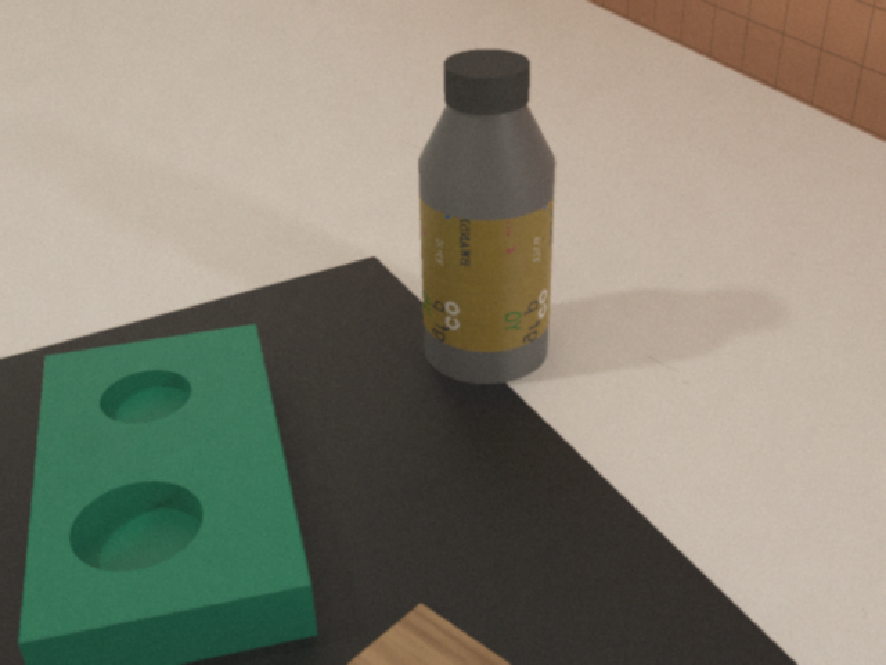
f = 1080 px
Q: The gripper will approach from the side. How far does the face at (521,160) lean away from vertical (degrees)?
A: 27
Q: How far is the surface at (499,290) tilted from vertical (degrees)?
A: 0
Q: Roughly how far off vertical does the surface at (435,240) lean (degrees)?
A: 0
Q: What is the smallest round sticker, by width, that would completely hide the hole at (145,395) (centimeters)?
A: 3
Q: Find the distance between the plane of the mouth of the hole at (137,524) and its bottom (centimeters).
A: 1
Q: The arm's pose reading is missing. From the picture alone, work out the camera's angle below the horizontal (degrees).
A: 33
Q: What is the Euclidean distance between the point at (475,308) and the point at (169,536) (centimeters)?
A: 14
